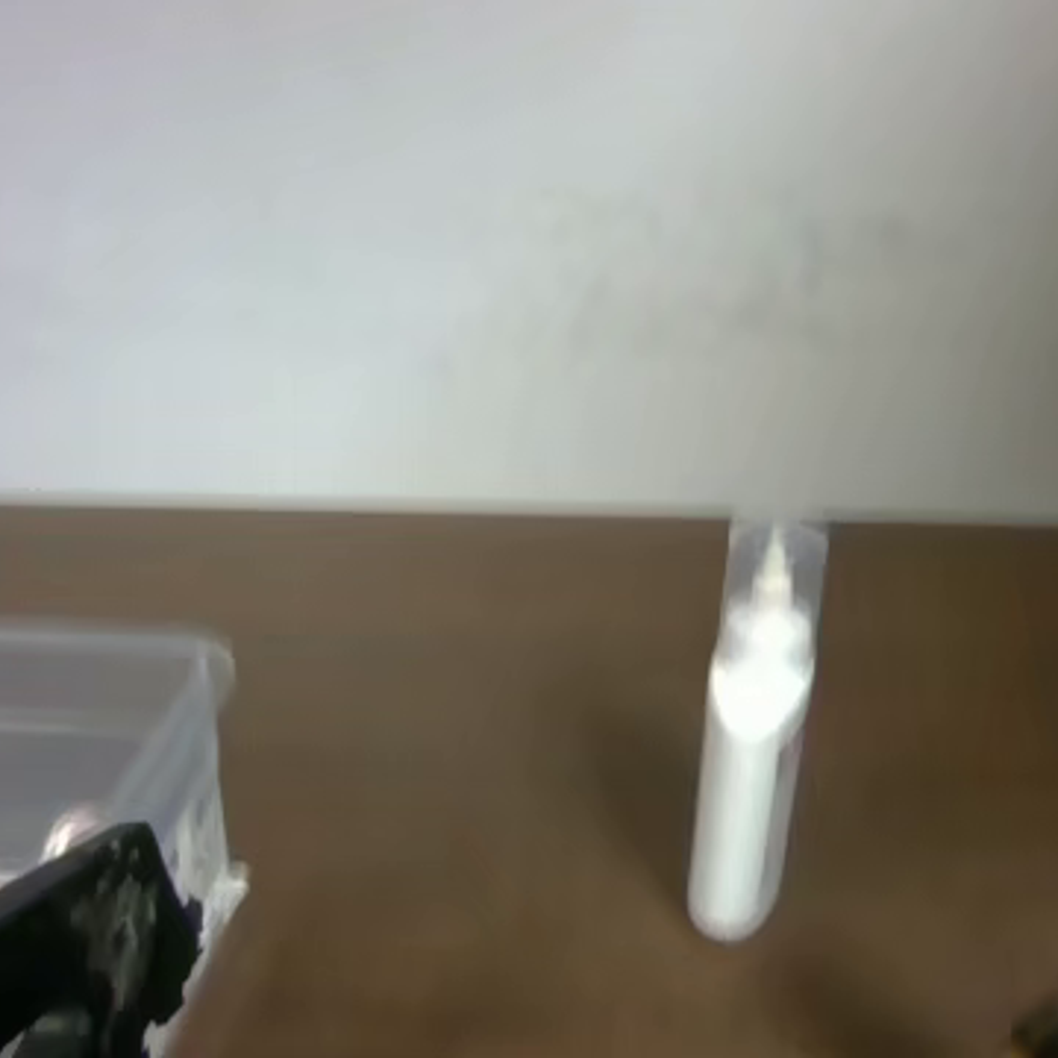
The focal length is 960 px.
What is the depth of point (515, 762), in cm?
40.4
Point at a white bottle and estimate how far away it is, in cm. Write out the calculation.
Pixel: (762, 659)
Edge pixels: (705, 724), (801, 739)
Size in the image = √((801 − 705)² + (739 − 724)²) = 97 px
Actual size ≈ 3.1 cm
Distance = focal length × actual size / size in the image = 960 × 3.1 / 97 = 30.7 cm
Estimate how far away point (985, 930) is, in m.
0.331
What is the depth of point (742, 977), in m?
0.311
